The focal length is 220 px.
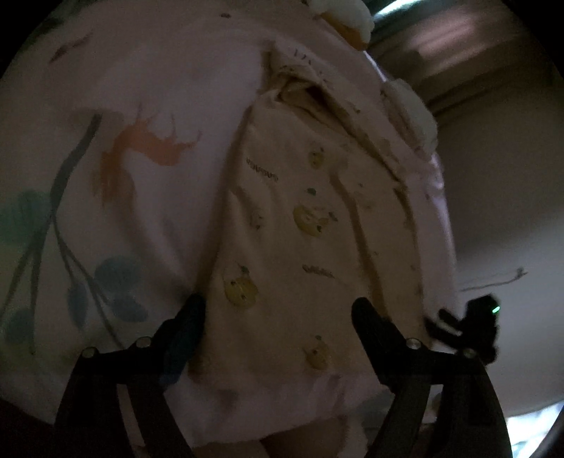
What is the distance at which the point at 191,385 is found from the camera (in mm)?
83

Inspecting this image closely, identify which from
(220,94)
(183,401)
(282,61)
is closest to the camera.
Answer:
(183,401)

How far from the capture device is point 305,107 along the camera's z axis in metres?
0.212

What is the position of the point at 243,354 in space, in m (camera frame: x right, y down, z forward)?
(-0.019, 0.057, 0.097)

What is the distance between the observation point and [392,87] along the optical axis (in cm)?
49.6

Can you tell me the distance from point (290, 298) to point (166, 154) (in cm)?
10.6

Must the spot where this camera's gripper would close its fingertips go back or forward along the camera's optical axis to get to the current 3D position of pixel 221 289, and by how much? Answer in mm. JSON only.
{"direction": "back", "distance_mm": 31}

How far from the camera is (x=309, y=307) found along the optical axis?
130 millimetres

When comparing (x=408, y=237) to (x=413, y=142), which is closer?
(x=408, y=237)

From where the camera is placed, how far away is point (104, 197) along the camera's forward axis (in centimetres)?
7.1

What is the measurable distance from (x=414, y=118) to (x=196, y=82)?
2.246 feet

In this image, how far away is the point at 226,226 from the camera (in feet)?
0.360

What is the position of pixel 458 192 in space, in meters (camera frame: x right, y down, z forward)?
(1.382, -0.374, 1.235)

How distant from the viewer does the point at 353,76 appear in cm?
45.2

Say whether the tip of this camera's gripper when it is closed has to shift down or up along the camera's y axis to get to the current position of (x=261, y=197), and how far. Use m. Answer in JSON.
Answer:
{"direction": "up", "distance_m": 0.061}

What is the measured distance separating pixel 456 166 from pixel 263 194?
191.3cm

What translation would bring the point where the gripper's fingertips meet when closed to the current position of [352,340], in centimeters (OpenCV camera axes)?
(5.4, 4.0, 1.4)

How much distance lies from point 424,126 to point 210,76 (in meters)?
0.711

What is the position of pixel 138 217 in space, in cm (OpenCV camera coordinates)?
(-6.2, -1.0, 8.0)

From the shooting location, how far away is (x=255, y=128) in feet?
0.482

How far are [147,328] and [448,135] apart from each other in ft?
6.839

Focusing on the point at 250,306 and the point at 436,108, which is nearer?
the point at 250,306

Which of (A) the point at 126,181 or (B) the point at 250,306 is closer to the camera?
(A) the point at 126,181

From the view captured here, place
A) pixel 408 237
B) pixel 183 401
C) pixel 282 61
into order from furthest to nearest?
pixel 408 237 → pixel 282 61 → pixel 183 401

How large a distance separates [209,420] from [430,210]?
2.223 ft

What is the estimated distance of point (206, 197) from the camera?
10.6 centimetres

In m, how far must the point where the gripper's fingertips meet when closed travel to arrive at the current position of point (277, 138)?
0.119
